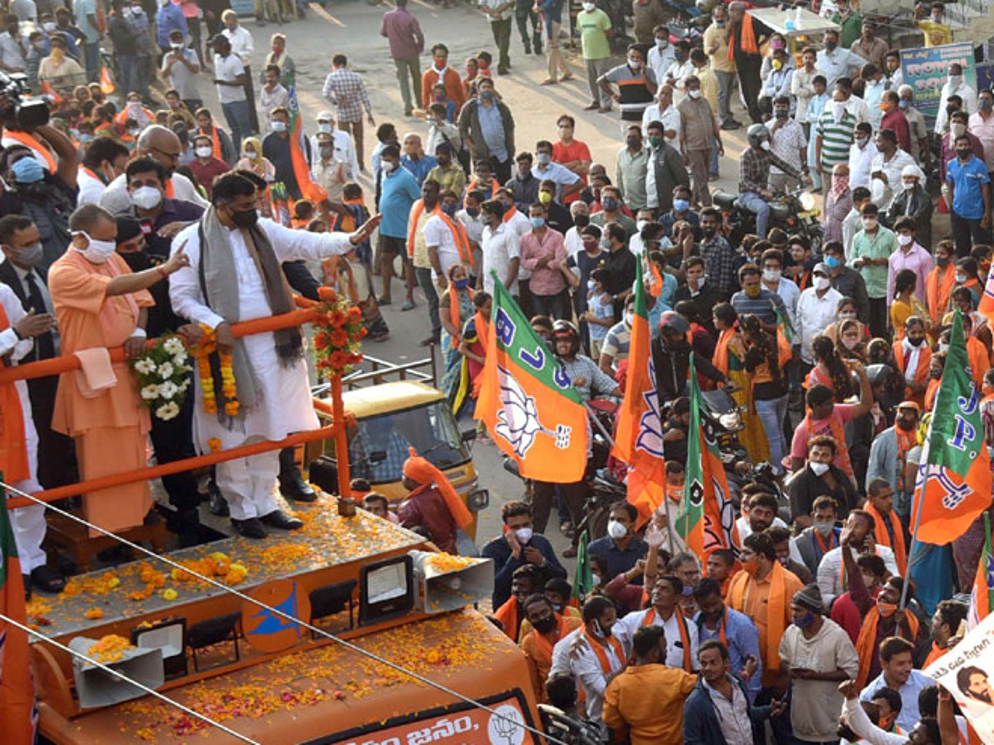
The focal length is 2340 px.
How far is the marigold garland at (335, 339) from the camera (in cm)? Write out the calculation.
Edge pixels: (338, 298), (337, 379)
Actual size ≈ 32.1 cm
Size in the image = √((338 − 337)² + (379 − 298)²) = 81 px
Distance from the camera = focal length × actual size ÷ size in the image = 2340 × 32.1 ÷ 81 = 927.3 cm
